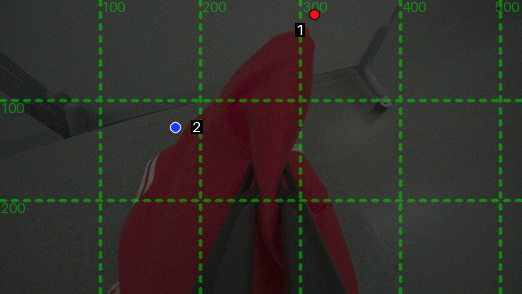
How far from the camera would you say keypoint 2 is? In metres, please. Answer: About 0.270 m.
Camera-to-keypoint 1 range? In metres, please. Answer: About 0.472 m.
